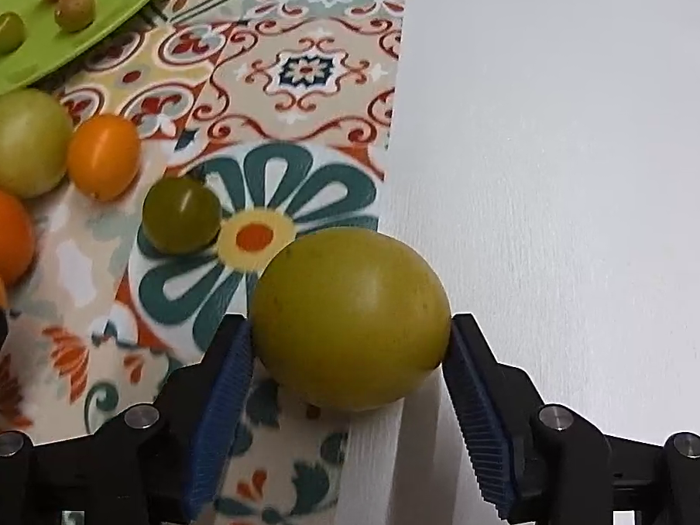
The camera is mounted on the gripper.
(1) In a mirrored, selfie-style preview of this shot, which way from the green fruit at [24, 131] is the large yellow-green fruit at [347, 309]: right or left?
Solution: left
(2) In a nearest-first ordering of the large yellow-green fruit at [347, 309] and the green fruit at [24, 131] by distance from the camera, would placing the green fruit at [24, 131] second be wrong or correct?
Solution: correct
